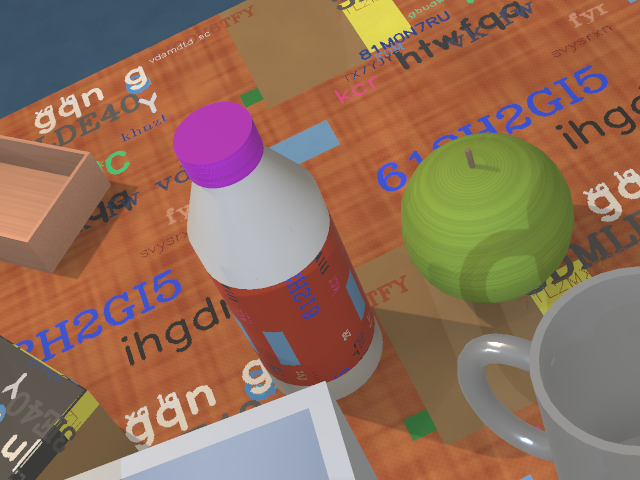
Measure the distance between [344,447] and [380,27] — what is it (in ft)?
1.143

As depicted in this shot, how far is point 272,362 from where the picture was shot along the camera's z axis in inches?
19.13

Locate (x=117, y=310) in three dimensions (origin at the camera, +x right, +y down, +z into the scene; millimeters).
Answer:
(-100, 35, 571)

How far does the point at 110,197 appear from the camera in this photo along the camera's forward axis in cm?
62.2

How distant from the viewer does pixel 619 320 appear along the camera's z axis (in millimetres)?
388

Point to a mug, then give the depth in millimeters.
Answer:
(575, 377), 400 millimeters

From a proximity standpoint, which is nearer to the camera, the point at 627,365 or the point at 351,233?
the point at 627,365

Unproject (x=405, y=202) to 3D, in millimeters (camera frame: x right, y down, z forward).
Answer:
(36, -16, 490)

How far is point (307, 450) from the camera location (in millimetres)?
378

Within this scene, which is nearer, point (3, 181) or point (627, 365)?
point (627, 365)

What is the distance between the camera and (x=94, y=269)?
59.3 centimetres

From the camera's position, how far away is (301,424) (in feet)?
1.200

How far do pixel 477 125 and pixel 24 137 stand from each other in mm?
268

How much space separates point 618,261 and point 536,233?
0.061 metres

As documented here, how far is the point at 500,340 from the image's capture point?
1.263 feet

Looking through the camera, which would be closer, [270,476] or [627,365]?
[270,476]

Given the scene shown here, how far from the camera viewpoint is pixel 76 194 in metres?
0.605

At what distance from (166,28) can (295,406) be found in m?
1.699
